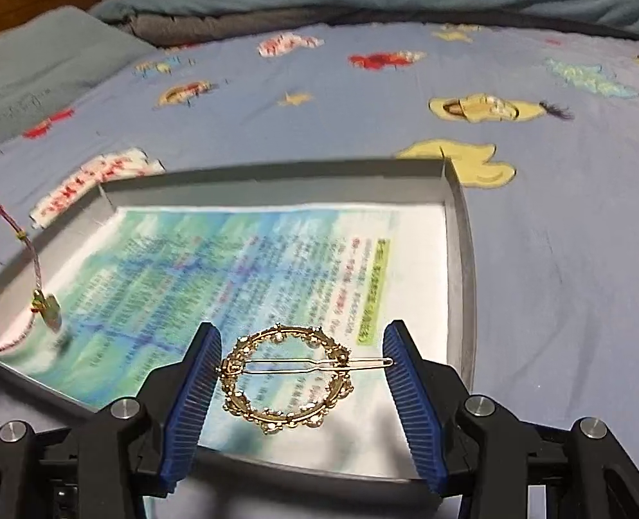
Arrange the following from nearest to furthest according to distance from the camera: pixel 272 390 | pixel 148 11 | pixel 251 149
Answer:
1. pixel 272 390
2. pixel 251 149
3. pixel 148 11

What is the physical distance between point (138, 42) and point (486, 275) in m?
1.26

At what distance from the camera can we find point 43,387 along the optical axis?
0.448ft

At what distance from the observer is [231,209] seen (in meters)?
0.29

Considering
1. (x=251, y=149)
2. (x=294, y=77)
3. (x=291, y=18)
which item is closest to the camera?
(x=251, y=149)

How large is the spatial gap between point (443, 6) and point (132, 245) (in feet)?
3.07

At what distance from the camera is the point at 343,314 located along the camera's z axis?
19.8 cm

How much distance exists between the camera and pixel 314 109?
1.481 ft

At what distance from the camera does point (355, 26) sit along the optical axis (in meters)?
0.89

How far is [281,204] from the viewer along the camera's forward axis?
0.28 meters

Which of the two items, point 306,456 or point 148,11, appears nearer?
point 306,456

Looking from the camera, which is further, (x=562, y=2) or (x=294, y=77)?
(x=562, y=2)

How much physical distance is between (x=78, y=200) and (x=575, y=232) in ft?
1.24

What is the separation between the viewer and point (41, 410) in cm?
16.7

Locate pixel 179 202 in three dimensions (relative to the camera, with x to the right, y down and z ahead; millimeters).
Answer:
(-112, -45, 301)

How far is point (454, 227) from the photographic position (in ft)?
0.68

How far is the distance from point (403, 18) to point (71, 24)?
99.2 centimetres

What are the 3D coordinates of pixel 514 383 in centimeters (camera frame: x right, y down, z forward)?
(8.3, 5.3, 14.7)

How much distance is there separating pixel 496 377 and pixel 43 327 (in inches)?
10.62

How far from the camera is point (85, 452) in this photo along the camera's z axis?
0.201 feet

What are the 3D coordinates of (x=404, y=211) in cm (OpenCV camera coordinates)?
(5.5, -3.0, 25.2)

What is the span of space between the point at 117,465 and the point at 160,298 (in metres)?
0.18

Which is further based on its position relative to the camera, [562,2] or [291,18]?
[291,18]
